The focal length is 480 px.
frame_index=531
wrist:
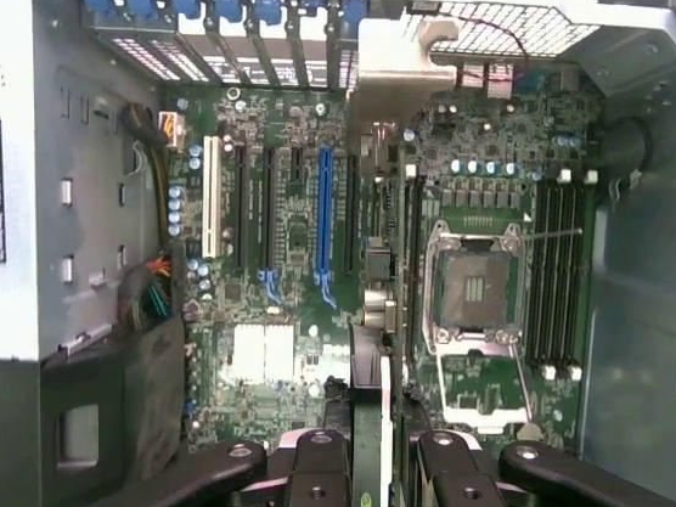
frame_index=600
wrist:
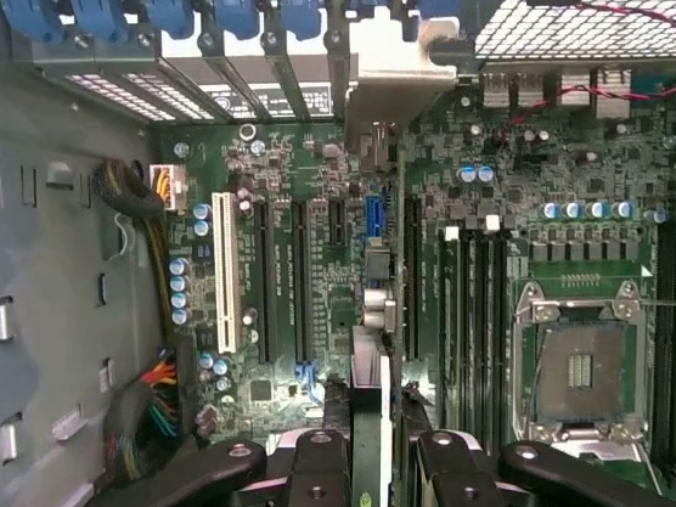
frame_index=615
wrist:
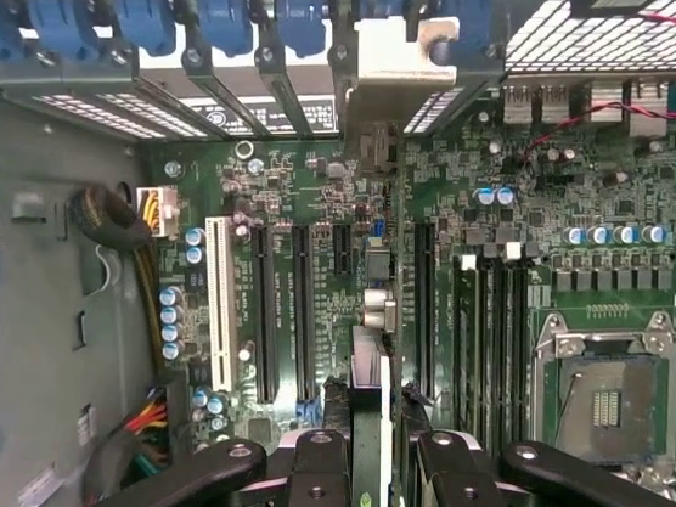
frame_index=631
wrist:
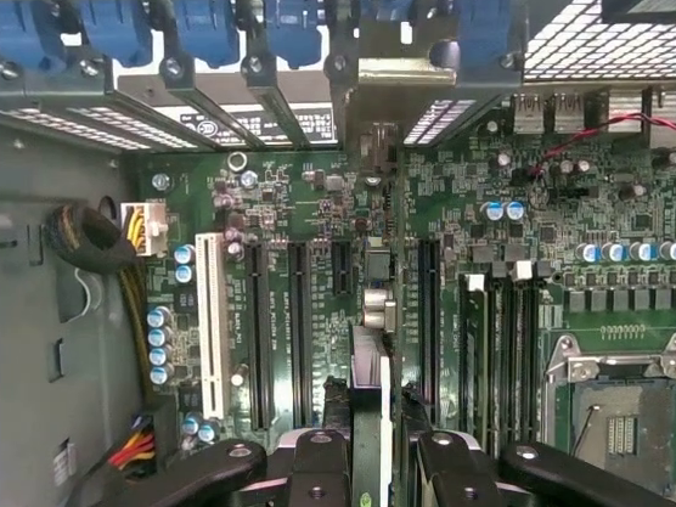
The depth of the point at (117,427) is 8.5in.
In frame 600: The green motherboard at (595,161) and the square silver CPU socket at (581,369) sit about 4.6in from each other.
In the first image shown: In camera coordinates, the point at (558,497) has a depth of 3.5in.
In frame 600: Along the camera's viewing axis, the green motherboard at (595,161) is 10.2in out.
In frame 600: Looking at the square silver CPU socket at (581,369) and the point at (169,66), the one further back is the square silver CPU socket at (581,369).
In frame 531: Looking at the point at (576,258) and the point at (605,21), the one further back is the point at (576,258).
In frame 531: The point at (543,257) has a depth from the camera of 14.2in.
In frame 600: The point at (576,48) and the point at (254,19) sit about 5.7in from each other.
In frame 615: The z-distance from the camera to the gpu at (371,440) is 5.0in.
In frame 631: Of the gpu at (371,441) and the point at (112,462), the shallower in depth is the gpu at (371,441).
